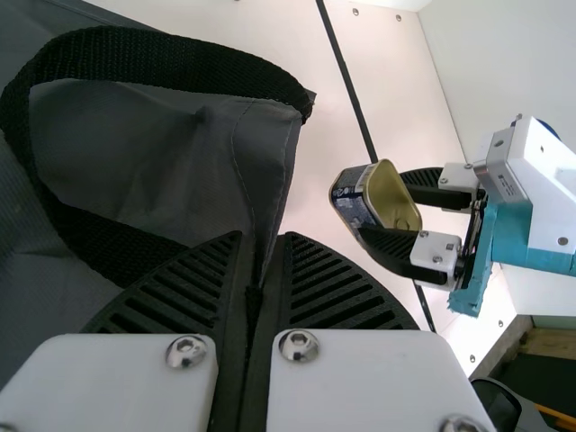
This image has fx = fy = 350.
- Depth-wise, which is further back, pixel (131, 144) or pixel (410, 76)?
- Of pixel (131, 144) and pixel (410, 76), the more distant from the viewpoint is pixel (410, 76).
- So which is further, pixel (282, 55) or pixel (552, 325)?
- Looking at pixel (282, 55) and pixel (552, 325), the one further back is pixel (552, 325).
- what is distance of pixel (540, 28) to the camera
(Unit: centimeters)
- Looking through the camera, pixel (540, 28) is about 62.0 centimetres away.
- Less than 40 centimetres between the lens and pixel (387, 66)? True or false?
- false
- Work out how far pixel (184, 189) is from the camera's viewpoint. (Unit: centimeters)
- Relative to the camera, pixel (184, 189) sits at a depth of 31.4 centimetres.
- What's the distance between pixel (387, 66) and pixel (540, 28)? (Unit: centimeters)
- From pixel (387, 66) to pixel (540, 28) it is 27.1 centimetres.
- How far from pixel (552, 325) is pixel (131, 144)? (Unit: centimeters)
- The distance separating pixel (131, 144) and pixel (552, 325) is roughly 278.9 centimetres.
